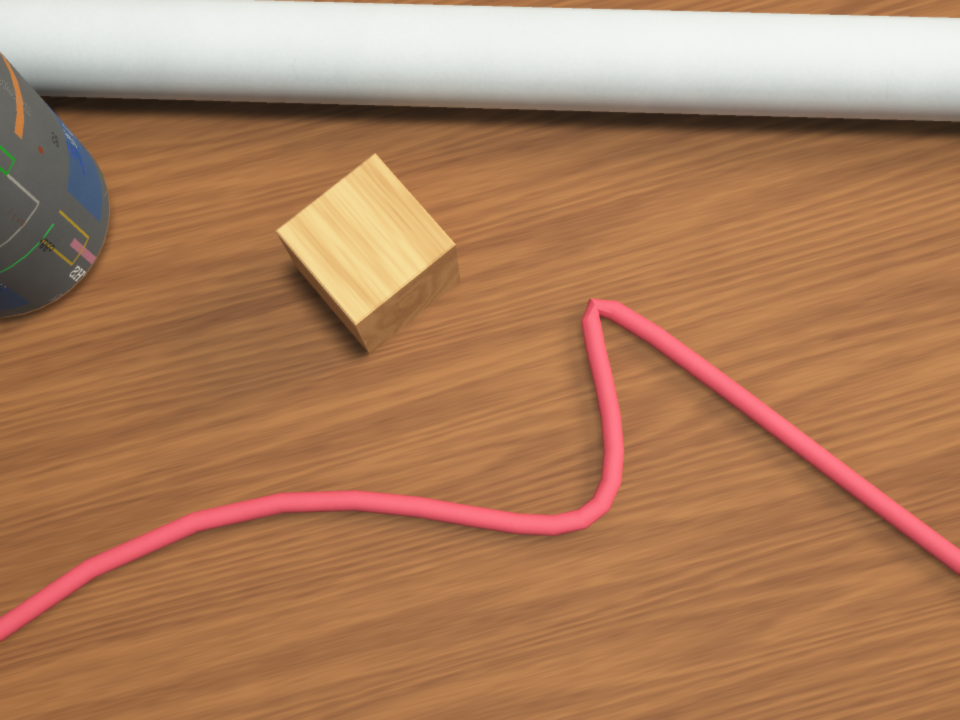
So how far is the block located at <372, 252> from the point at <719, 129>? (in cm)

10 centimetres

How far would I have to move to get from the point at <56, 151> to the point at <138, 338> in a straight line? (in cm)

5 centimetres

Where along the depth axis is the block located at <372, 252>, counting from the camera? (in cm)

26 centimetres

